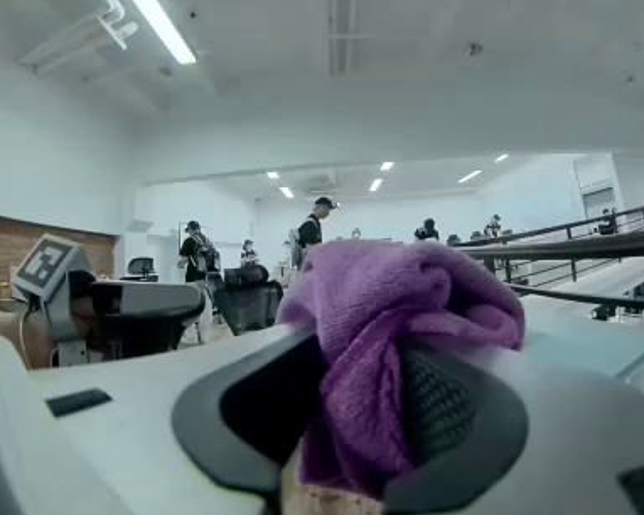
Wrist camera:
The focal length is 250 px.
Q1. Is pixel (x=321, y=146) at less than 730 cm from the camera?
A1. yes

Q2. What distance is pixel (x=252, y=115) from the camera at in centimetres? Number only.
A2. 298

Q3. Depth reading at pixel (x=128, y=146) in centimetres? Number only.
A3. 300

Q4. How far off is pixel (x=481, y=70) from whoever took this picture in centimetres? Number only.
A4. 258

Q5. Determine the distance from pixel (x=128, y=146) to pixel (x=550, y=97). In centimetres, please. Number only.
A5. 648

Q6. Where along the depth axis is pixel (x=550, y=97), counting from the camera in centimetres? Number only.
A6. 247

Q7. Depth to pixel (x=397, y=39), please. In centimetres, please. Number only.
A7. 226

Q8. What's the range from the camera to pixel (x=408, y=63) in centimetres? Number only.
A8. 270

